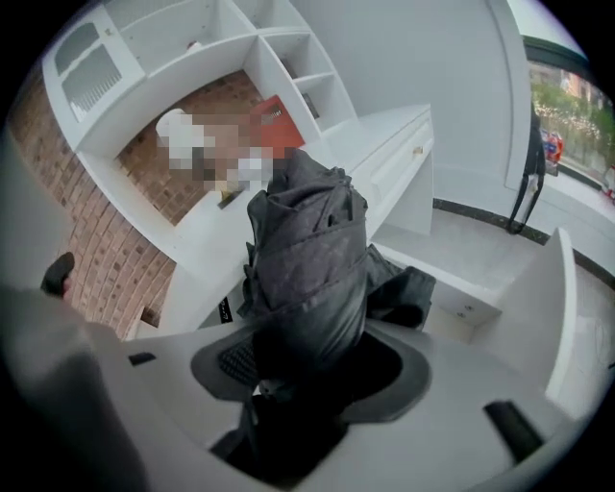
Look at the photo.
**Question:** Could you estimate how far the folded dark grey umbrella at (308, 251) is from the camera in centimetres? Digits only.
**Answer:** 7.9

**Question:** If I'm looking through this camera, how far away is point (387, 152) in centimetres? Digits only.
**Answer:** 24.1

**Question:** Quick one: depth of point (285, 216) in centimetres? Digits only.
**Answer:** 8.5

**Question:** Estimate how far from the lens point (353, 161) is. I need it in centimetres. Digits only.
**Answer:** 21.5

**Question:** Estimate the distance from the camera to point (335, 217). I need it in centimetres. Digits only.
**Answer:** 8.8

**Question:** how far between point (405, 148) and the folded dark grey umbrella at (308, 251)
I need it in centimetres. Digits only.
**Answer:** 38.7

**Question:** Point (327, 196) is it farther from camera than point (405, 148)?
**Answer:** No

**Question:** How far back from the lens is point (223, 203) in centimetres? Digits only.
**Answer:** 48.7

